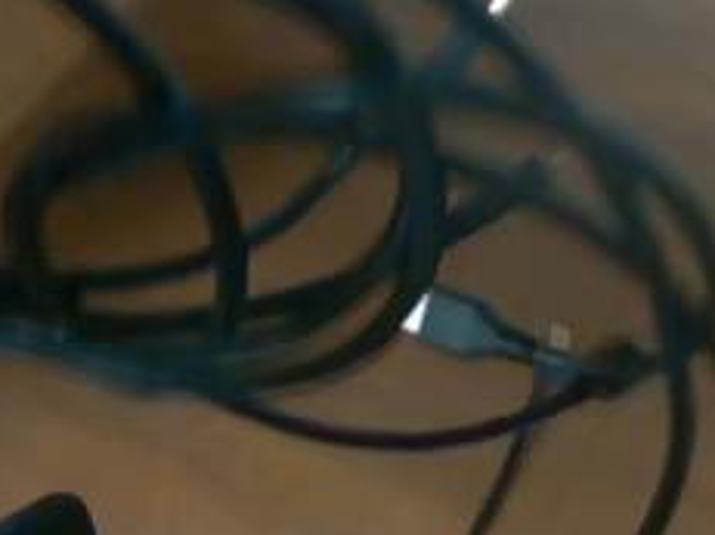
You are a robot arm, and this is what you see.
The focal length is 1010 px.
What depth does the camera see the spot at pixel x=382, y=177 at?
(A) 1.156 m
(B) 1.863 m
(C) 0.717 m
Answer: C
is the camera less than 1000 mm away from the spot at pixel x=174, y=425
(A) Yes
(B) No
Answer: A
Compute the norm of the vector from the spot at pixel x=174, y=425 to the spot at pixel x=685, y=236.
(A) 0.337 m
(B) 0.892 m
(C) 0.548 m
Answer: A
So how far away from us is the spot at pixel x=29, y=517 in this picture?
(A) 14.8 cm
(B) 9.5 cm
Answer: B
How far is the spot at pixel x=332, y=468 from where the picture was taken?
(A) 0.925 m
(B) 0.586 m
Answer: B
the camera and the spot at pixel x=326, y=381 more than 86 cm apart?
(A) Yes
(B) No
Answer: B
